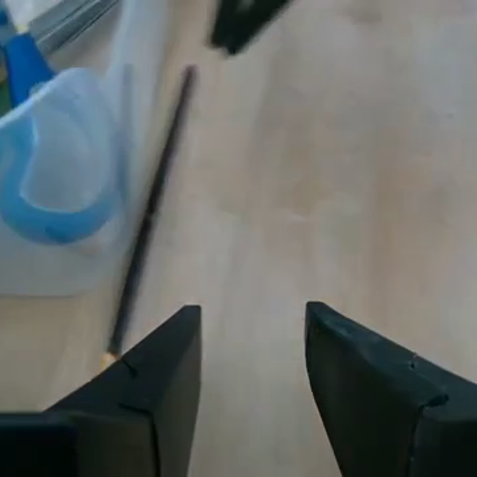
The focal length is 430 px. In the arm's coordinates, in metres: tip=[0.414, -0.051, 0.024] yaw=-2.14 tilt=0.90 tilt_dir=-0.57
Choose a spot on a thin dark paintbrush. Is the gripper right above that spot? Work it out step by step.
Thin dark paintbrush: pixel (154, 199)
Spot straight below the gripper: (242, 357)
Error right in the image ≈ -0.032 m
Error up in the image ≈ 0.063 m
Image right, in the arm's axes = (cos(yaw), sin(yaw)) = (cos(-2.14), sin(-2.14)) = (-0.539, -0.842)
Image up, in the arm's axes = (-sin(yaw), cos(yaw)) = (0.842, -0.539)
Move = error right × image right + error up × image up = -0.032 × (-0.539, -0.842) + 0.063 × (0.842, -0.539) = (0.070, -0.007) m
Goal = tip + move = (0.414, -0.051) + (0.070, -0.007) = (0.484, -0.058) m
Length of the move = √(0.070² + (-0.007)²) = 0.070 m
Lined up (within 0.02 m)? 0.070 ≥ 0.02, so no
